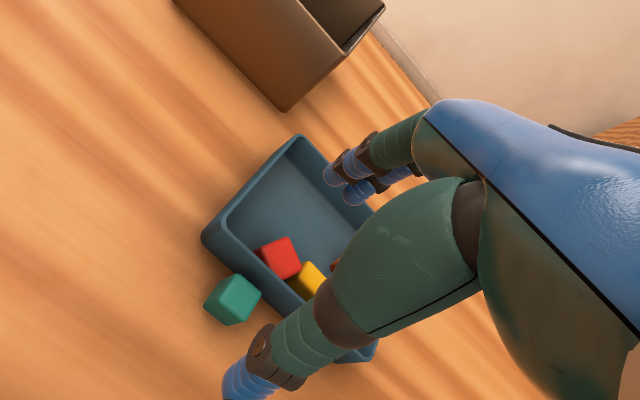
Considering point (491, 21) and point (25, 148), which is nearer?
point (25, 148)

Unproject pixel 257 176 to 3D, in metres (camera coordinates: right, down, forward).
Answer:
(-0.042, -0.016, 0.249)

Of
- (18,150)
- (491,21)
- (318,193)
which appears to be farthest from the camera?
(491,21)

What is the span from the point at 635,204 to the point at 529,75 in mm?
2381

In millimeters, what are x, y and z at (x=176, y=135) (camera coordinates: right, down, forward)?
(-100, -45, 260)

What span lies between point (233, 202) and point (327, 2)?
246mm

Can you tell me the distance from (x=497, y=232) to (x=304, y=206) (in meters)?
0.241

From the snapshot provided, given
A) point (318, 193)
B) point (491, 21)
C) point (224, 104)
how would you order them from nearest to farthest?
point (224, 104)
point (318, 193)
point (491, 21)

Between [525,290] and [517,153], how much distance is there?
30mm

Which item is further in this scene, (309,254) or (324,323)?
(309,254)

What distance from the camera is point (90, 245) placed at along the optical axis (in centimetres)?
20.3

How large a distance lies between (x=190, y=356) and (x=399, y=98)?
15.37 inches

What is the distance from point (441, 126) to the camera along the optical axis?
0.111 metres

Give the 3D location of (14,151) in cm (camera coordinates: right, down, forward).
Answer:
(-16.0, -2.5, 19.7)

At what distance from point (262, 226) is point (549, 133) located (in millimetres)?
214

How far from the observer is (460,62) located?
7.031 ft

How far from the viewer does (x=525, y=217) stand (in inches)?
2.57

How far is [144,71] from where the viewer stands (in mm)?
262

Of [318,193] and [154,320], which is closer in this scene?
[154,320]

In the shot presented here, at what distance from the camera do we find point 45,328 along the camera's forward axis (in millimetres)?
179

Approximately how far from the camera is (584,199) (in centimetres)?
6.0

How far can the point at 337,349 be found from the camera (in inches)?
4.33

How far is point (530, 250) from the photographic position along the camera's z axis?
6.2 centimetres
